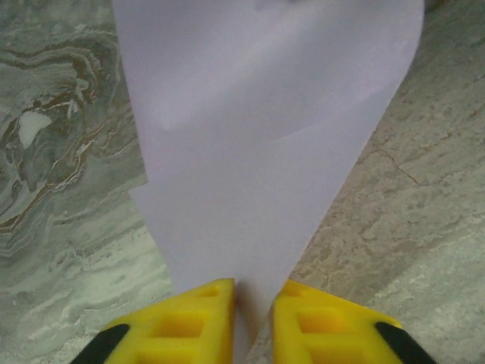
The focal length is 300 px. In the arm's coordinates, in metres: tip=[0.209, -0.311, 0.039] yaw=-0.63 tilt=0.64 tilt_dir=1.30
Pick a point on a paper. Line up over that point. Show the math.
Paper: pixel (260, 98)
Spot straight below the gripper: (264, 282)
Gap right in the image: about -0.001 m
Gap up in the image: about 0.073 m
Image right, in the arm's axes = (cos(yaw), sin(yaw)) = (cos(-0.63), sin(-0.63)) = (0.808, -0.589)
Image up, in the arm's axes = (-sin(yaw), cos(yaw)) = (0.589, 0.808)
Move = gap right * image right + gap up * image up = -0.001 * (0.808, -0.589) + 0.073 * (0.589, 0.808) = (0.042, 0.060) m
New position = tip + move = (0.209, -0.311) + (0.042, 0.060) = (0.251, -0.251) m
Length of the move = sqrt(0.042^2 + 0.060^2) = 0.073 m
Lined up before the move (within 0.02 m)? 0.073 >= 0.02, so no
